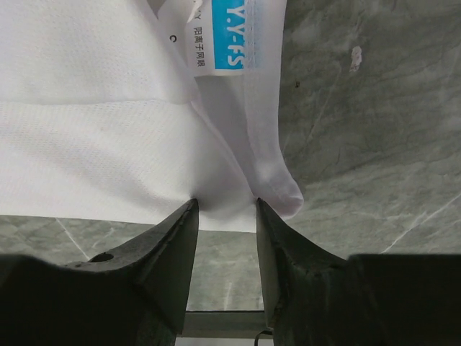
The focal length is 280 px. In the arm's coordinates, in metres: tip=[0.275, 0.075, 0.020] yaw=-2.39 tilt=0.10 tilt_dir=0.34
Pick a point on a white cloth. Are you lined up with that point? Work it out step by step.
White cloth: at (112, 135)
Going straight down, the gripper lands at: (226, 202)
Error right in the image ~ -0.048 m
Error up in the image ~ 0.044 m
Image right, in the arm's axes = (cos(yaw), sin(yaw)) = (cos(-2.39), sin(-2.39)) = (-0.731, -0.683)
Image up, in the arm's axes = (-sin(yaw), cos(yaw)) = (0.683, -0.731)
Move = error right * image right + error up * image up = -0.048 * (-0.731, -0.683) + 0.044 * (0.683, -0.731) = (0.065, 0.001) m
New position = tip + move = (0.275, 0.075) + (0.065, 0.001) = (0.340, 0.076) m
Length of the move = sqrt(0.065**2 + 0.001**2) = 0.065 m
Lined up (within 0.02 m)? 0.065 >= 0.02, so no
